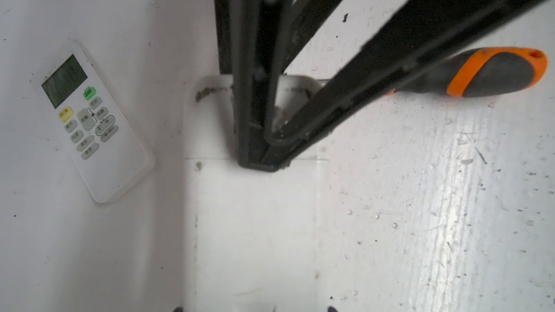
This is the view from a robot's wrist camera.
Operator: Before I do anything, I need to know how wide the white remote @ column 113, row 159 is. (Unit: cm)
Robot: About 5.4 centimeters
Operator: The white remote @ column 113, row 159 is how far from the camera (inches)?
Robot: About 7.2 inches
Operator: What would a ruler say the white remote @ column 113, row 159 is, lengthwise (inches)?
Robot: About 5.2 inches
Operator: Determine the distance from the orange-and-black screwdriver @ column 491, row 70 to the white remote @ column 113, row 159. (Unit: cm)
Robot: About 25.2 centimeters
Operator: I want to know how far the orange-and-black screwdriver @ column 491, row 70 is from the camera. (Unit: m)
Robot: About 0.131 meters
